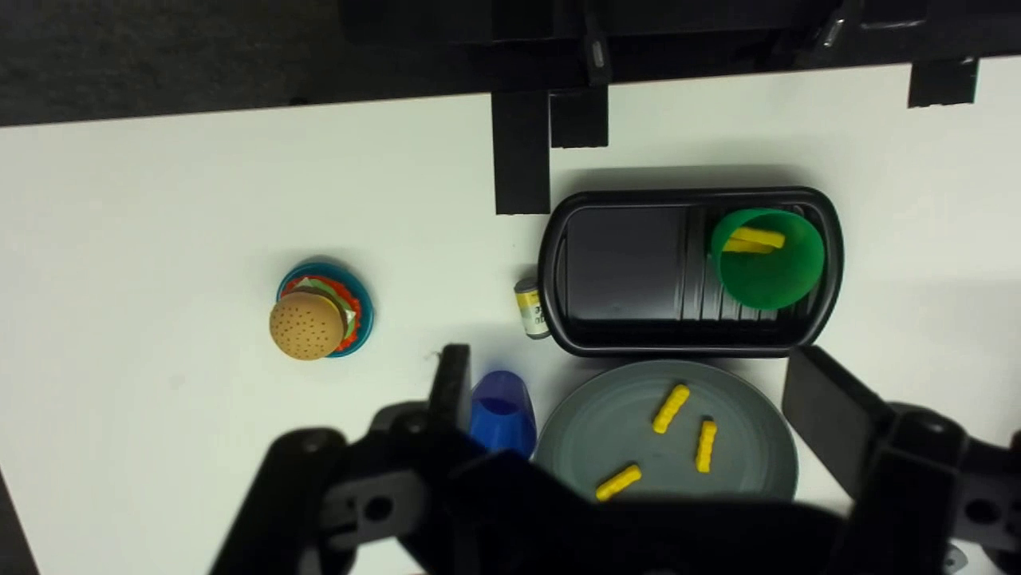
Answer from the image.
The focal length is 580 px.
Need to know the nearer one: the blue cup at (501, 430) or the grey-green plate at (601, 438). The blue cup
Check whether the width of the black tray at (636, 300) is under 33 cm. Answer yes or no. Yes
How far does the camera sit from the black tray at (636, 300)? 55.3 cm
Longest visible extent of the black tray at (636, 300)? 25.6 cm
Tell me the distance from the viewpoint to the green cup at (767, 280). 48.7 cm
